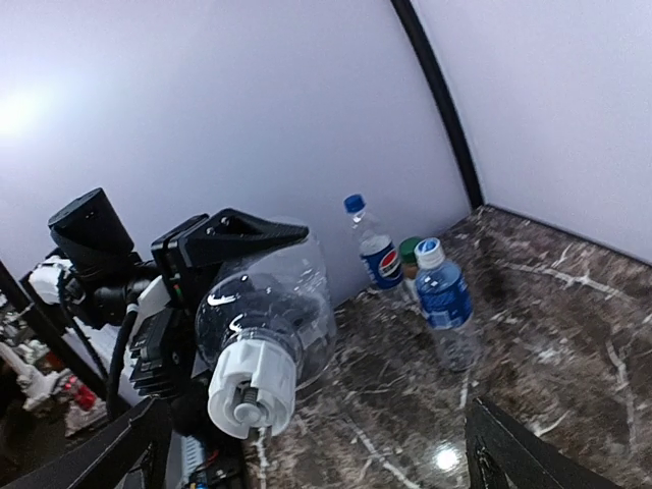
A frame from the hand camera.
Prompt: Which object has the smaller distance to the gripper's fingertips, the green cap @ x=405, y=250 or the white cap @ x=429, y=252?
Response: The white cap.

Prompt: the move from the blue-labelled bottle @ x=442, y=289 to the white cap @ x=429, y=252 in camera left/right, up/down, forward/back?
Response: Left: 1.9 cm, then up: 4.5 cm, then back: 0.5 cm.

